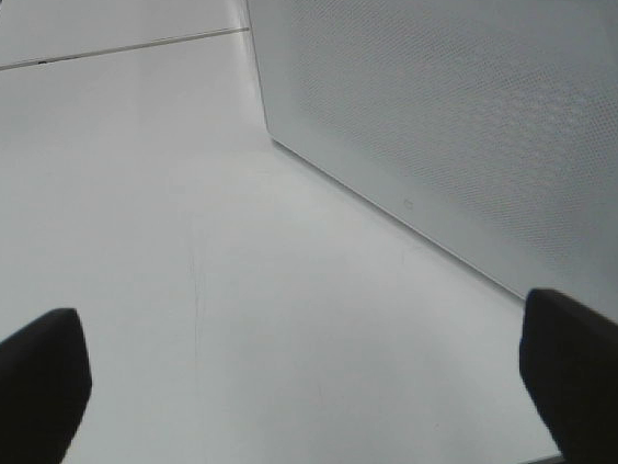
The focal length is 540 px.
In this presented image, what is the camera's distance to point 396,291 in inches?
16.98

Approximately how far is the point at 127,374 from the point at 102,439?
47 millimetres

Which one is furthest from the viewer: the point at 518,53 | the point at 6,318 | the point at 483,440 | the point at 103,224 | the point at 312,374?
the point at 103,224

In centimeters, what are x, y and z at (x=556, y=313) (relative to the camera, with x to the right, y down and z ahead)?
(4.8, 1.6, 10.8)

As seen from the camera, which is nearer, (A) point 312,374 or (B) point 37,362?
(B) point 37,362

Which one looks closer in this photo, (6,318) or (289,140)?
(6,318)

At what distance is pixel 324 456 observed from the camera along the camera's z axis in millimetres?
357

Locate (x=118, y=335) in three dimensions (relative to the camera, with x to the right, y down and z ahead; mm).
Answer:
(-148, 80, 429)

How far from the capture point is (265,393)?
1.270ft

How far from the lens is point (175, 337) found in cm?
42.3

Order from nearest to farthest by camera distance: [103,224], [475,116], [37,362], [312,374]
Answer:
1. [37,362]
2. [475,116]
3. [312,374]
4. [103,224]

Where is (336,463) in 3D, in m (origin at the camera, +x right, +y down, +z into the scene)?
(0.018, 0.146, 0.354)

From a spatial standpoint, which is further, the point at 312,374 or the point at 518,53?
the point at 312,374

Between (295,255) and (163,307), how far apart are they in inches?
4.55

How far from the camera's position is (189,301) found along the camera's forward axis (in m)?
0.443

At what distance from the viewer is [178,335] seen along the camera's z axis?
424 mm

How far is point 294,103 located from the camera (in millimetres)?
474

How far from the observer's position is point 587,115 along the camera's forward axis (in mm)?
266

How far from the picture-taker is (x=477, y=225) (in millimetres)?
387

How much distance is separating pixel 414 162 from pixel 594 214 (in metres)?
0.130

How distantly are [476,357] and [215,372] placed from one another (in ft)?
0.615

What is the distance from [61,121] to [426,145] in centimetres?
44.5
